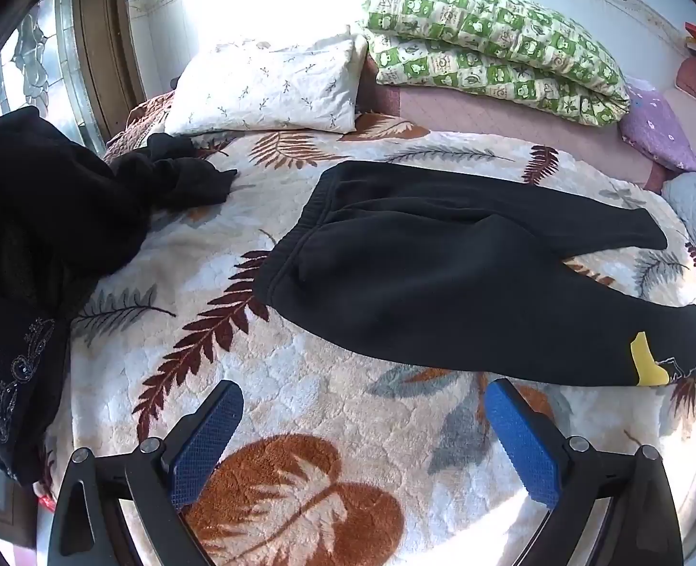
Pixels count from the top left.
- the point at (406, 554) camera distance: 11.6 cm
- the point at (406, 272) camera distance: 23.1 cm
- the point at (570, 423) camera distance: 15.9 cm
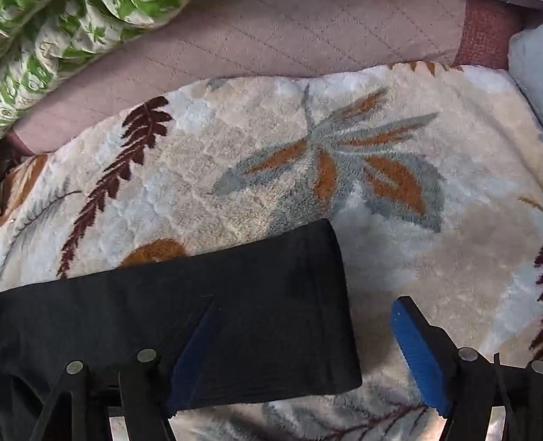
- the point at (143, 227) camera distance: 20.6 cm
- the point at (364, 370) camera distance: 12.9 cm
- the point at (400, 116) camera distance: 18.9 cm
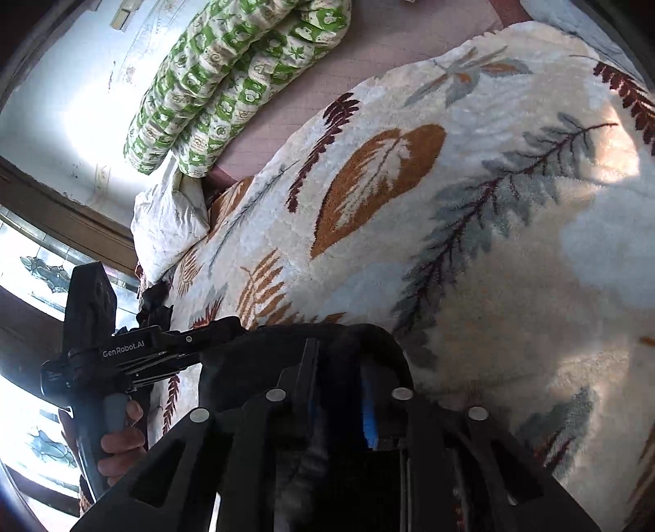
- the point at (542, 234) camera distance: 10.4 cm
- the point at (441, 313) camera distance: 13.6 cm
- the point at (508, 309) camera distance: 10.8 cm
